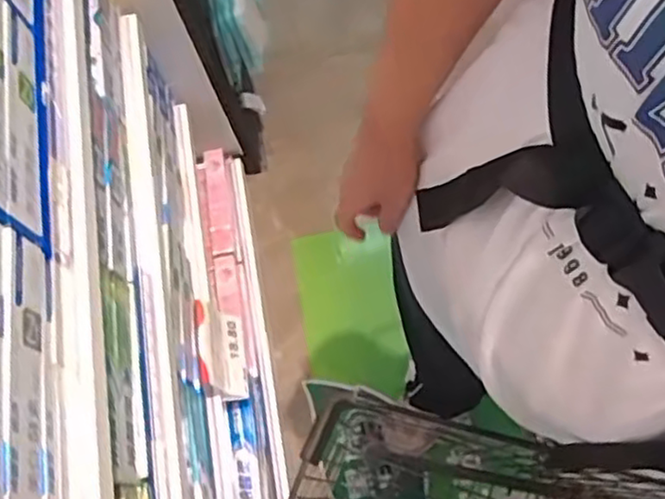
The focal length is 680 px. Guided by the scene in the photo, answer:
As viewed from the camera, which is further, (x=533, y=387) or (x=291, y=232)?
(x=291, y=232)

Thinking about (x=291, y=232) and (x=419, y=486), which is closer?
(x=419, y=486)

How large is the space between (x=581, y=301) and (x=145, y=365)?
589mm

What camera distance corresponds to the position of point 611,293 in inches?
13.25

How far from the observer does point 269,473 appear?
1.177 m

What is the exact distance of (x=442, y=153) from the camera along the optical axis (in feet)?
1.748

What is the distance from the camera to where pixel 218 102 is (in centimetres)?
136.7

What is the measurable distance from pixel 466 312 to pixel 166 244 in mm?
662

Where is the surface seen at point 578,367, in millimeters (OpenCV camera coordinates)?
(139, 66, 376)

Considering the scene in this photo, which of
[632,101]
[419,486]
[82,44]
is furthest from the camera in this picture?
[419,486]

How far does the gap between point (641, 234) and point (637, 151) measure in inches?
1.58

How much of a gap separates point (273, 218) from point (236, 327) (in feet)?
1.564

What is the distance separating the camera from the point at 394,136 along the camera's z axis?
1.964ft

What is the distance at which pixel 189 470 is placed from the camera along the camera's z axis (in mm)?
952

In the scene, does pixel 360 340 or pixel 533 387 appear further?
pixel 360 340

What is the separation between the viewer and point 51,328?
60.1 cm

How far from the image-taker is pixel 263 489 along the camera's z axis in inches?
44.89

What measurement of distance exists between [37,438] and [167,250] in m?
0.508

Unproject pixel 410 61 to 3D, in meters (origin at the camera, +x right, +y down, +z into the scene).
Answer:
(0.060, -0.144, 0.518)

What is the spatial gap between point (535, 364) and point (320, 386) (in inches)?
42.23

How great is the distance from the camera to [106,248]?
0.782 metres

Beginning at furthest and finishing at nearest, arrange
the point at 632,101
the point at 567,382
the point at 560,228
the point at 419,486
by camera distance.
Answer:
the point at 419,486, the point at 567,382, the point at 560,228, the point at 632,101

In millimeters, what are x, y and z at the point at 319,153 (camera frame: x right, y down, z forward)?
(-31, -238, 1682)
